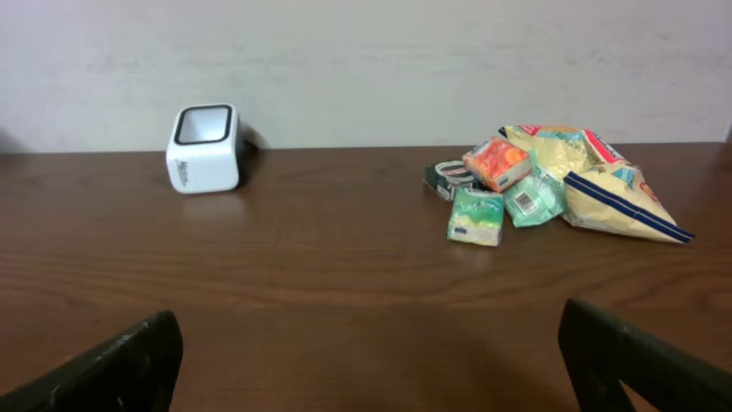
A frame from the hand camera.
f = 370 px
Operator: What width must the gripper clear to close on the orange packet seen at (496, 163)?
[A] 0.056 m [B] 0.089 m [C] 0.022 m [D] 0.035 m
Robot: [A]
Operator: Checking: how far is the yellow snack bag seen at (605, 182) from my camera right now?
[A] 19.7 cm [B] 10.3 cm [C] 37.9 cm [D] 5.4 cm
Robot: [C]
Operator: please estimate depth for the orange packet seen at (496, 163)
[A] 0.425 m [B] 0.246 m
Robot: [A]
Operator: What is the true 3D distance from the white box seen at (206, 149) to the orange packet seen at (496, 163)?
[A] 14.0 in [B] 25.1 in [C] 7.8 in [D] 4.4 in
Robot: [A]
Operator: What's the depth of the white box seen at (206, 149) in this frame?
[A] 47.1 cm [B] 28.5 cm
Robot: [A]
